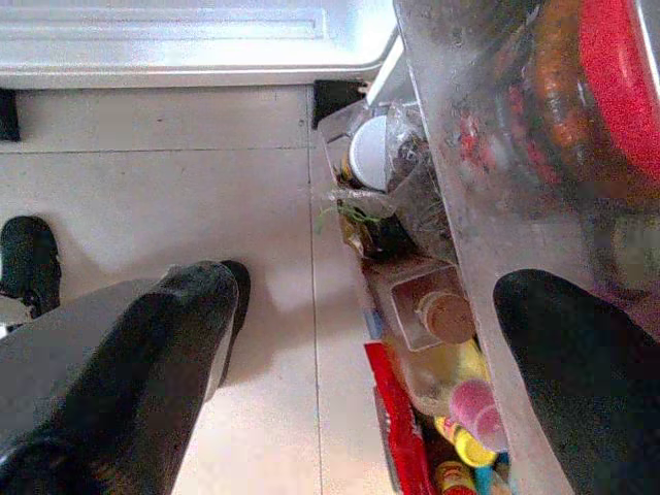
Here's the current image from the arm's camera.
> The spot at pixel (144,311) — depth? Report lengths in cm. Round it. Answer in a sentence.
In this image, the depth of the spot at pixel (144,311) is roughly 7 cm.
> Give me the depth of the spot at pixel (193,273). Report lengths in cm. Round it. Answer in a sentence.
The range from the camera to the spot at pixel (193,273) is 9 cm.
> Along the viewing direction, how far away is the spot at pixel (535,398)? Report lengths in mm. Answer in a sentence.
The camera sees the spot at pixel (535,398) at a depth of 88 mm.
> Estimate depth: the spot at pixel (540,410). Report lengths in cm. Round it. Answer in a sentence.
Relative to the camera, the spot at pixel (540,410) sits at a depth of 9 cm.
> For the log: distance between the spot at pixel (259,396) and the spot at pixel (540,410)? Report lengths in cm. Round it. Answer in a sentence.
Between the spot at pixel (259,396) and the spot at pixel (540,410), the distance is 61 cm.
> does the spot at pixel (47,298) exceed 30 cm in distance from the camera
Yes
